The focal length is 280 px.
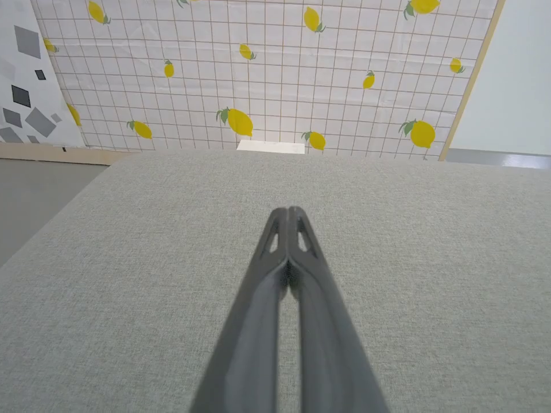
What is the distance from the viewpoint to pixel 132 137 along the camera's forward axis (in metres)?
0.977

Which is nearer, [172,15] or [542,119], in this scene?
[172,15]

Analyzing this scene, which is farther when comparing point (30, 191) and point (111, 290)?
point (30, 191)

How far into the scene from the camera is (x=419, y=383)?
170 mm

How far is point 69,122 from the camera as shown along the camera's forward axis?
951 millimetres

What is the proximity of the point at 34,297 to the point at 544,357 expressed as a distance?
378mm

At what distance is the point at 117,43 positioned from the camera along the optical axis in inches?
30.93

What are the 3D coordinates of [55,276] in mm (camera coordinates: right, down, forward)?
(-190, 61, 242)

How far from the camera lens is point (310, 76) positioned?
2.646 ft

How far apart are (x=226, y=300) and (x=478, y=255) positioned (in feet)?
0.739

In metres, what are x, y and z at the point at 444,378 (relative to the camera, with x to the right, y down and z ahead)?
(0.104, 0.106, 0.171)

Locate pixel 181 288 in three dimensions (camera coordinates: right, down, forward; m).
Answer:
(-0.076, 0.065, 0.228)

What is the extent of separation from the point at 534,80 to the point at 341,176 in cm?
105.3

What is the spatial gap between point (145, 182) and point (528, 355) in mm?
406

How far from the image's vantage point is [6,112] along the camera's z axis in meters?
0.941

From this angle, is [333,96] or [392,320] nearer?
[392,320]

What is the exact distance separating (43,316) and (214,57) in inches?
30.62

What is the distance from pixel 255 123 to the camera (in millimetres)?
907

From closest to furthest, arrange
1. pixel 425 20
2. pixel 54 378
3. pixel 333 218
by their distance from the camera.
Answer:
1. pixel 54 378
2. pixel 333 218
3. pixel 425 20

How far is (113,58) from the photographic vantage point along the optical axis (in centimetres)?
81.2

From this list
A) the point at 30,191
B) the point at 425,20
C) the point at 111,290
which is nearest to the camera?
the point at 111,290

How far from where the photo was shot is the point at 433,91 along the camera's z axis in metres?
0.802

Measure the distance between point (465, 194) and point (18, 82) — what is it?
125.3 cm
